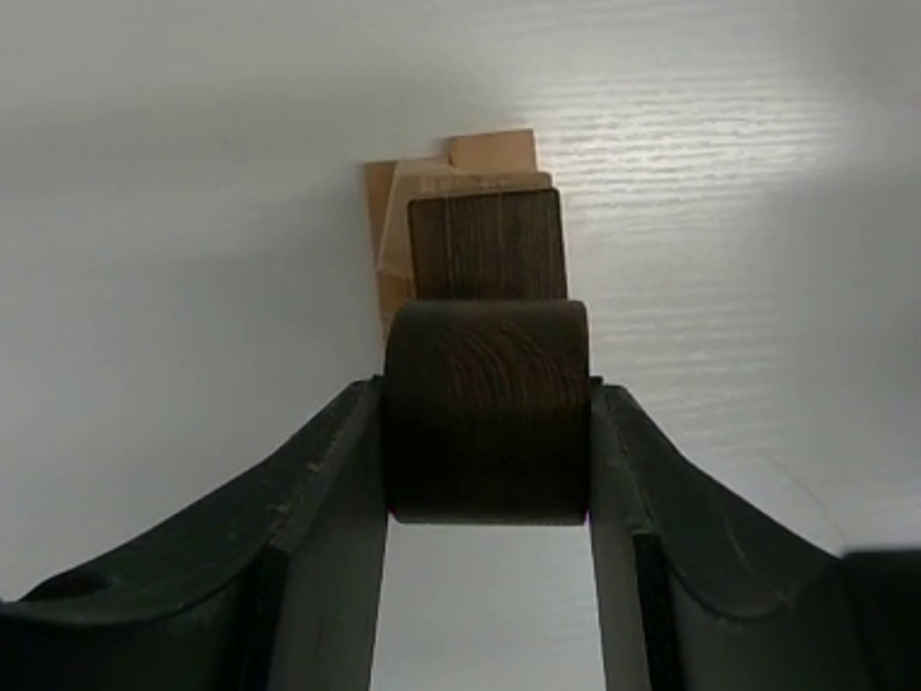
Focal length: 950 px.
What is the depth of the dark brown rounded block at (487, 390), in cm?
14.6
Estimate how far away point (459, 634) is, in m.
0.30
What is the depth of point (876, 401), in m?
0.30
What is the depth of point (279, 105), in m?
0.28
